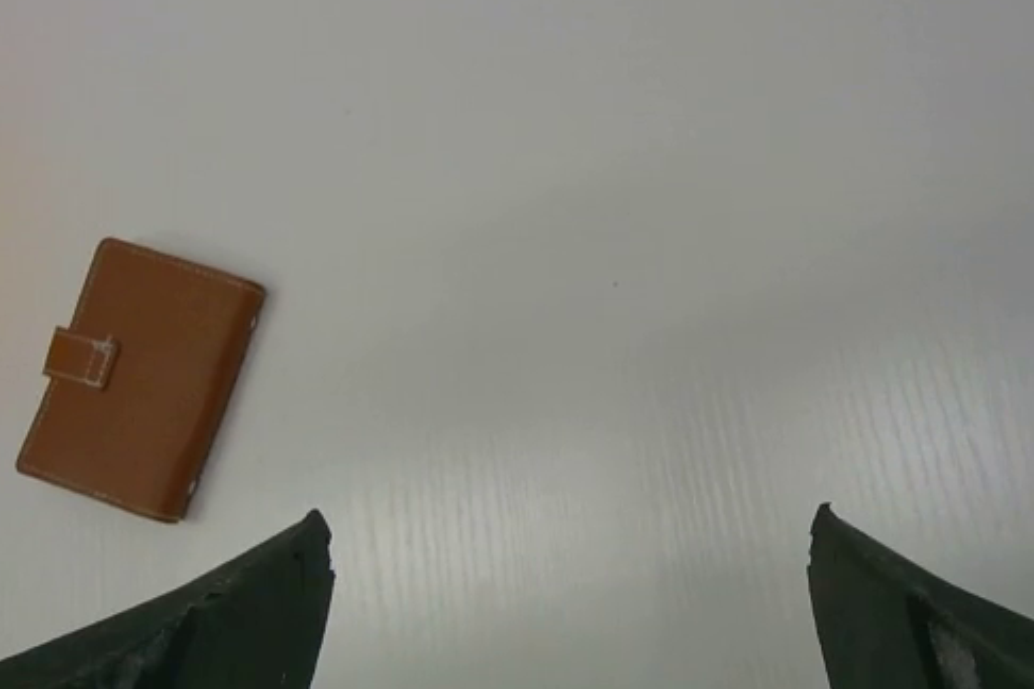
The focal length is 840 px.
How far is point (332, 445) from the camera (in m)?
0.333
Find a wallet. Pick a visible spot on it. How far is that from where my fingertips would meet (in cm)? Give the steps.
Where the fingertips would meet: pixel (567, 540), depth: about 14.9 cm
Wallet: pixel (149, 356), depth: about 33.5 cm
Ahead = object depth - fingertip depth = 33.5 - 14.9 = 18.6 cm
Right of the fingertips: about -17.6 cm
Down from the fingertips: about -4.9 cm
Straight-line distance = sqrt(ahead^2 + right^2 + down^2) = sqrt(18.6^2 + (-17.6)^2 + (-4.9)^2) = 26.1 cm
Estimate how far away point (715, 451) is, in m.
0.300
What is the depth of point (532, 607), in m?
0.307
